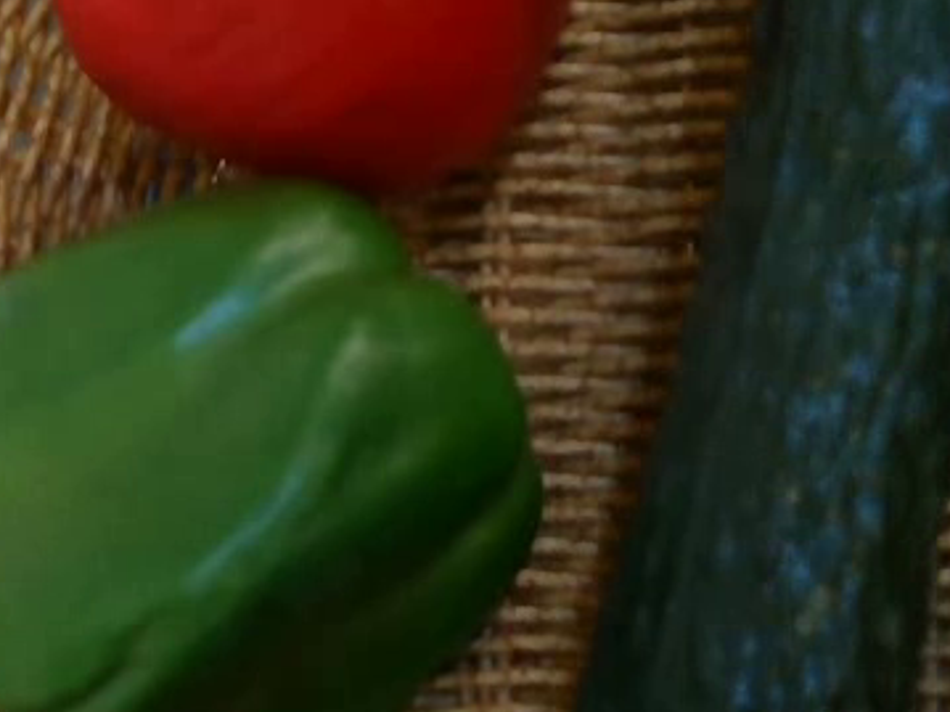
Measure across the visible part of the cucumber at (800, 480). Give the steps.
Actual span: about 3.4 cm
Edge pixels: (653, 447), (942, 513)
Span in the image = sqrt((942 - 653)^2 + (513 - 447)^2) = 296 px
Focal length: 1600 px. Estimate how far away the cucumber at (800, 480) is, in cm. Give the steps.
Depth = focal length * actual span / span in the image = 1600 * 3.4 / 296 = 18.4 cm
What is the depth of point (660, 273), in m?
0.244
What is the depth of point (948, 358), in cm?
18.4
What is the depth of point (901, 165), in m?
0.180
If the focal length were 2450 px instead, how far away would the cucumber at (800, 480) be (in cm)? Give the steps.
Depth = focal length * actual span / span in the image = 2450 * 3.4 / 296 = 28.1 cm
